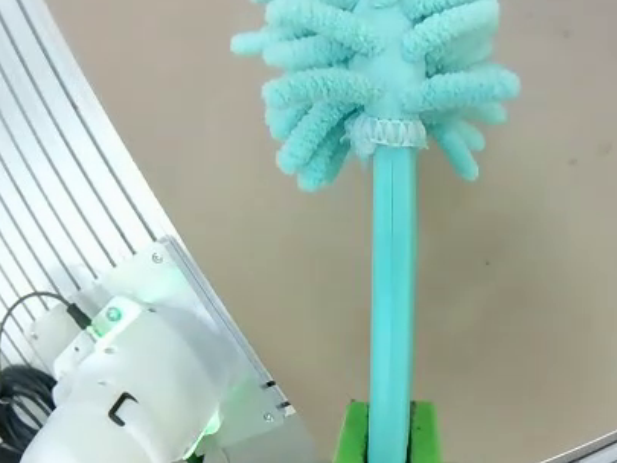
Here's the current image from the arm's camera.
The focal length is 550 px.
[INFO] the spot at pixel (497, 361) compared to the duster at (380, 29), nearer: the duster at (380, 29)
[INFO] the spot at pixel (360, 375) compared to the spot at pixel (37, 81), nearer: the spot at pixel (360, 375)
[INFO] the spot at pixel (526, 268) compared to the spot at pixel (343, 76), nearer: the spot at pixel (343, 76)
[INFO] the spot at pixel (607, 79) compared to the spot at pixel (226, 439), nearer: the spot at pixel (607, 79)
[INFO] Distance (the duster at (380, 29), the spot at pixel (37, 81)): 517 mm
